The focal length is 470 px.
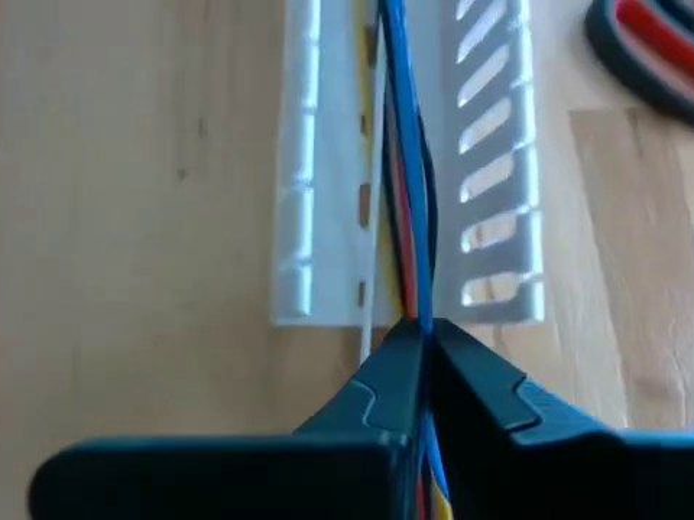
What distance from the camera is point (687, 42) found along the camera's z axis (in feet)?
0.515

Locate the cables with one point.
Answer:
(405,175)

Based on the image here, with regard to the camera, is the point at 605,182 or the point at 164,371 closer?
the point at 164,371

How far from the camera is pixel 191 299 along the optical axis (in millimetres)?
121

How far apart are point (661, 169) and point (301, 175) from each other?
127 millimetres

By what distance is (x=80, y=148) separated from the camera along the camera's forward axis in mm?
123

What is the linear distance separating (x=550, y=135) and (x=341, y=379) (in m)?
0.104

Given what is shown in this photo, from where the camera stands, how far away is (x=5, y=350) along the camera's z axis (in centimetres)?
11.2

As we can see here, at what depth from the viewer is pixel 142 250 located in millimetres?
121

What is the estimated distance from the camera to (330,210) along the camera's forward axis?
0.131 m

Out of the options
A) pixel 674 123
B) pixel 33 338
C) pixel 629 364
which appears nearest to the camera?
pixel 33 338

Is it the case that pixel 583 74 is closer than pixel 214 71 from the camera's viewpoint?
No

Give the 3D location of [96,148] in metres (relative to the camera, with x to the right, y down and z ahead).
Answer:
(-0.063, -0.028, 0.124)

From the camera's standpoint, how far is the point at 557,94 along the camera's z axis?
0.154 m

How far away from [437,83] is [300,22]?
44 millimetres

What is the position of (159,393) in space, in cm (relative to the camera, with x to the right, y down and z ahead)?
(-4.5, 3.2, 11.6)

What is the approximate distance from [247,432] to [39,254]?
0.066 m

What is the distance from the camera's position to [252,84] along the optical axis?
0.134 meters
